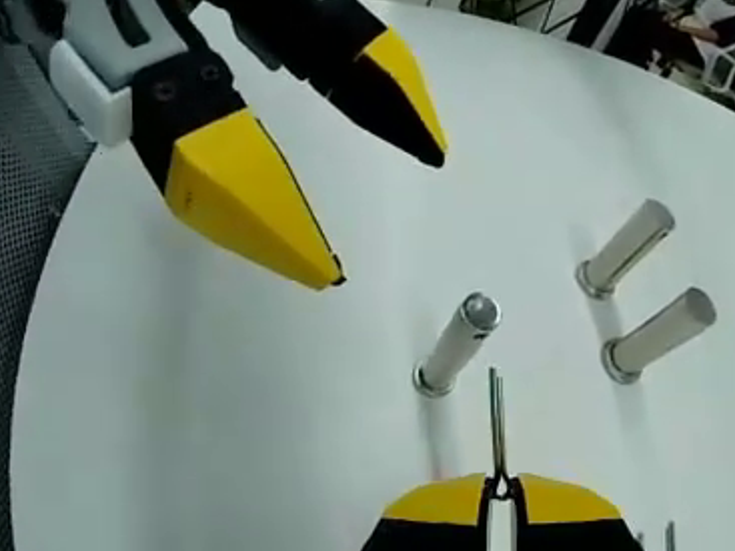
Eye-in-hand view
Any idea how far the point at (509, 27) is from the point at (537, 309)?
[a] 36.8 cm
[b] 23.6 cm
[a] 36.8 cm

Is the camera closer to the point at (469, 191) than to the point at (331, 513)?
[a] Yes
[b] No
[b] No

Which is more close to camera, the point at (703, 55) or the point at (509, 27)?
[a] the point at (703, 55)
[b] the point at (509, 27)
[b] the point at (509, 27)

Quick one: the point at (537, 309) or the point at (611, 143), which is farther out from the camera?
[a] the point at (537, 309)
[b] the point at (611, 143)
[b] the point at (611, 143)

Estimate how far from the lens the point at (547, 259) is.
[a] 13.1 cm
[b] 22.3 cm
[b] 22.3 cm

